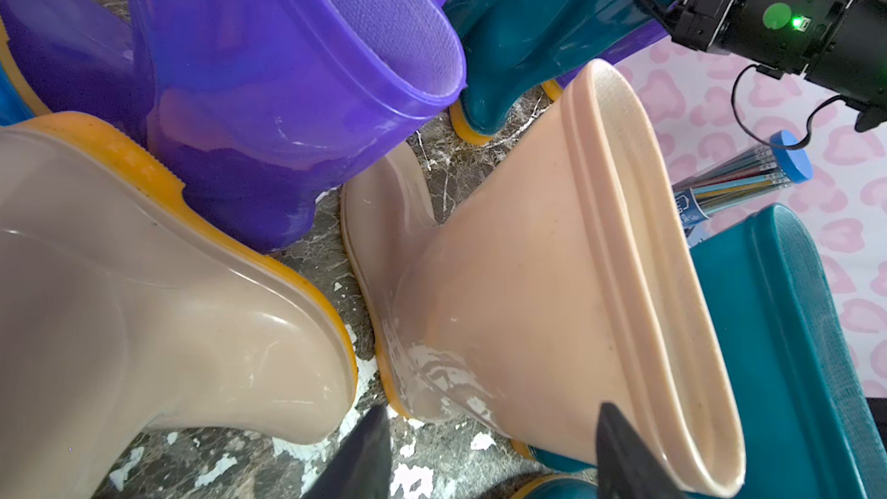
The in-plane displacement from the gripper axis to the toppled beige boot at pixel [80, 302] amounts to 167 mm to the left and 23 mm down.
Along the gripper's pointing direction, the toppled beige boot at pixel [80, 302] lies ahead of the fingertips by 66 mm.
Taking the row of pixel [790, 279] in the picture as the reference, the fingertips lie below it.
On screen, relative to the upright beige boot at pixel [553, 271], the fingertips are lower.
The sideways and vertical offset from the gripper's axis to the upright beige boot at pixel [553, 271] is 27 mm to the right and 22 mm down.
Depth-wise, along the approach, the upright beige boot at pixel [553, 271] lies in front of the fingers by 84 mm.
